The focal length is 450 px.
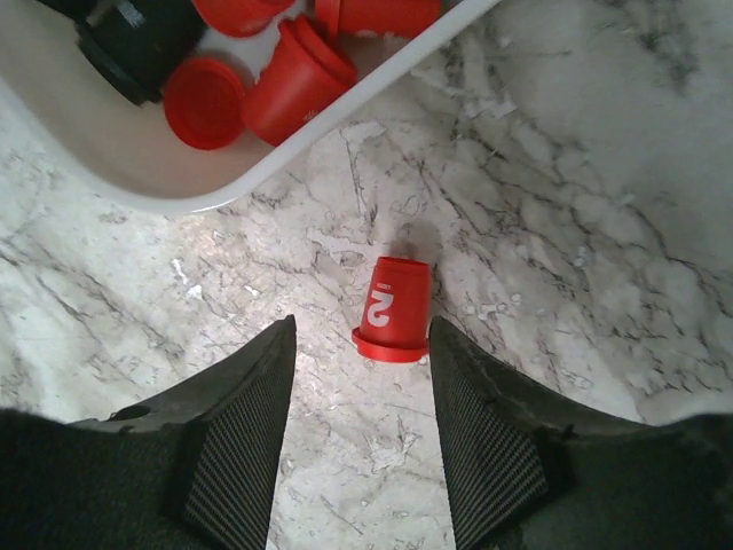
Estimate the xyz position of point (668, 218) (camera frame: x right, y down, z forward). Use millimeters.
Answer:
(132, -26, 197)

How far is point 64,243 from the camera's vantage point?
225 mm

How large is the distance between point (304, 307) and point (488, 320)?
0.091 meters

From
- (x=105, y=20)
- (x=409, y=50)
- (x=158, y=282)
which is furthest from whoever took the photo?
(x=158, y=282)

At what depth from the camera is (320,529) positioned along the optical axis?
0.882 feet

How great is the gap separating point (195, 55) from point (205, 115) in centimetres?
2.4

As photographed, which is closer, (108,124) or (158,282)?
(108,124)

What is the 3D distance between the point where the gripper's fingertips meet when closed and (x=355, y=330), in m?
0.054

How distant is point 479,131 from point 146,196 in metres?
0.134

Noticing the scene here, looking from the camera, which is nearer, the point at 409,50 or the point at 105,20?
the point at 409,50

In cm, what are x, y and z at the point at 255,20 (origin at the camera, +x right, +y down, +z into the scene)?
(-4.0, -9.1, 15.8)

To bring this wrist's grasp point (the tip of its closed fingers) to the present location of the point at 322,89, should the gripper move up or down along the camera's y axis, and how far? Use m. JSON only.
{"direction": "up", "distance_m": 0.087}

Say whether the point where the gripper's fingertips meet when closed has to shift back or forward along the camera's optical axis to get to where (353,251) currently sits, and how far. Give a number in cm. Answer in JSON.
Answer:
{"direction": "forward", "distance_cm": 6.5}

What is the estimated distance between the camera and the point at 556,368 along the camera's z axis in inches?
8.79

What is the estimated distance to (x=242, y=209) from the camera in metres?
0.212

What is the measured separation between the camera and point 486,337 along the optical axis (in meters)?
0.221

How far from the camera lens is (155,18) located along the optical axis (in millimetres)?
162

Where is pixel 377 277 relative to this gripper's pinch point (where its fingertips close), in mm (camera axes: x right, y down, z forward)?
(9, -18, 41)

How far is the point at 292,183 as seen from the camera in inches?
8.12

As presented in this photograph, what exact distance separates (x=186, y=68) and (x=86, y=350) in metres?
0.161

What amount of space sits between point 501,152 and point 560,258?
0.056 m

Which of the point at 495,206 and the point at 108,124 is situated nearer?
the point at 108,124

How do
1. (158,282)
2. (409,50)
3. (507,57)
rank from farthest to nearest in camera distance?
1. (158,282)
2. (507,57)
3. (409,50)

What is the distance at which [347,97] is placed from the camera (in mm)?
131

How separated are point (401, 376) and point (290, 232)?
3.63 inches

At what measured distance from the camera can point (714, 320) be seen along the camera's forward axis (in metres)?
0.209

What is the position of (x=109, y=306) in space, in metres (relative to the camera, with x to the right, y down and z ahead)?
(-0.136, 0.015, 0.234)
